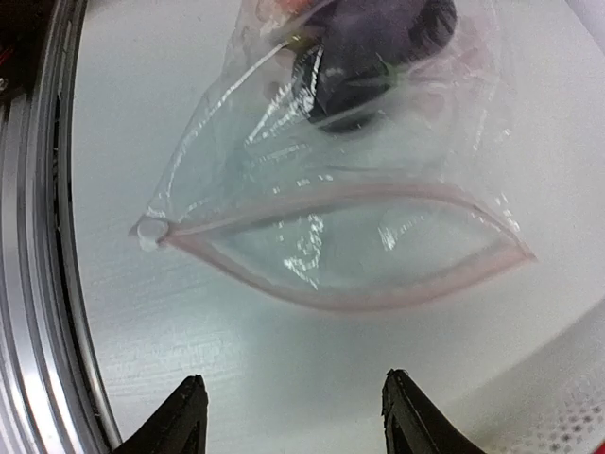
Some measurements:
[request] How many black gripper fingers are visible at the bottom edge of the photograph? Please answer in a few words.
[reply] Two gripper fingers.
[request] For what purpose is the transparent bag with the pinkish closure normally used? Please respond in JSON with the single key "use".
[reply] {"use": "storing and sealing items such as food"}
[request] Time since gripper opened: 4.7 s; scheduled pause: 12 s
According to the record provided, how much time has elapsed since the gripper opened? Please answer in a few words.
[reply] 4.7 seconds.
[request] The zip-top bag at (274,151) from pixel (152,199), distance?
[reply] 9.2 centimetres
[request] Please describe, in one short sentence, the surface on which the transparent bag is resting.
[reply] The bag is resting on a smooth, pale grey or white surface.
